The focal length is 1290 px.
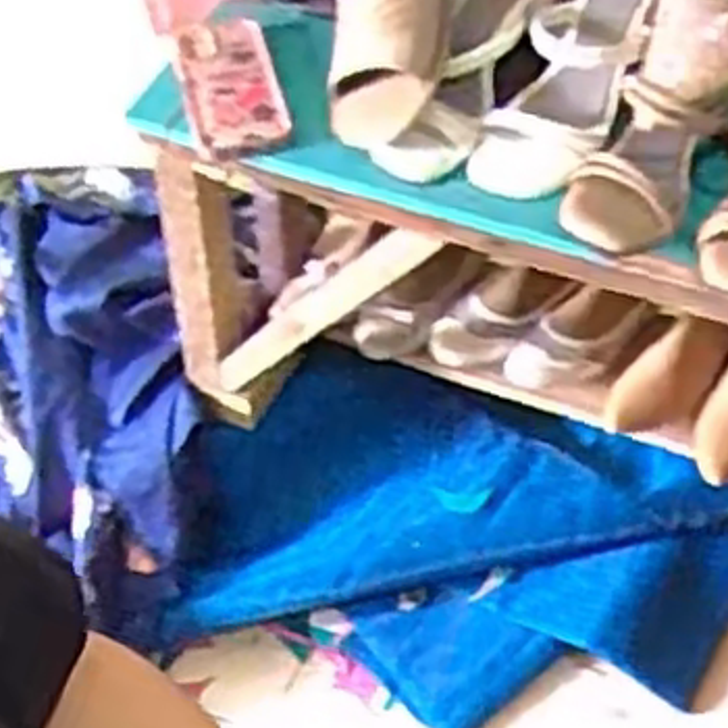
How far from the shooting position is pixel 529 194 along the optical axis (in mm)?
1039

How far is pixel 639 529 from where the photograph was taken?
57.13 inches

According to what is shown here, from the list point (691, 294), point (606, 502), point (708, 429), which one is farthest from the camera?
point (606, 502)

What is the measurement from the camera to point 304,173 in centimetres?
106.0

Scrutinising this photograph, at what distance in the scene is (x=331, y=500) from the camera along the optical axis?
1.492 metres

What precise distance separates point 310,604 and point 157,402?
29.2 cm

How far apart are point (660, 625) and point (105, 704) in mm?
1131

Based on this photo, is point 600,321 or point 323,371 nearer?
point 600,321

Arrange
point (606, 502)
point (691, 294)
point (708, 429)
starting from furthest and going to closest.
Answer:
1. point (606, 502)
2. point (708, 429)
3. point (691, 294)

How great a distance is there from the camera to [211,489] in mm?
1523

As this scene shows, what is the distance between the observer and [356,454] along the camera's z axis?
1509mm

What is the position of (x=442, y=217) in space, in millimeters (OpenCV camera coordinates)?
(63, -118, 1045)

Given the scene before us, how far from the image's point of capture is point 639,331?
1.338 meters

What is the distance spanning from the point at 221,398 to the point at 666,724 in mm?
604

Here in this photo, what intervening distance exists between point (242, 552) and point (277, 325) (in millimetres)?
290

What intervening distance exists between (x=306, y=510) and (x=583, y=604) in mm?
334

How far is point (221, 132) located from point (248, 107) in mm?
35

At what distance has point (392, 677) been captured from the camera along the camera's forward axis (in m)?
1.421

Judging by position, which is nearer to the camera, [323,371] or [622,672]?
[622,672]

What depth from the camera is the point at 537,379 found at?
4.519 feet

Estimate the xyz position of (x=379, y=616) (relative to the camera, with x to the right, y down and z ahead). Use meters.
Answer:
(0.018, 0.285, 1.443)

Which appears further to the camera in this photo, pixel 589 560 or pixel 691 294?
pixel 589 560

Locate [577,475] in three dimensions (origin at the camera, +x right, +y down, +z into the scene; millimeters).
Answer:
(245, 128, 1476)
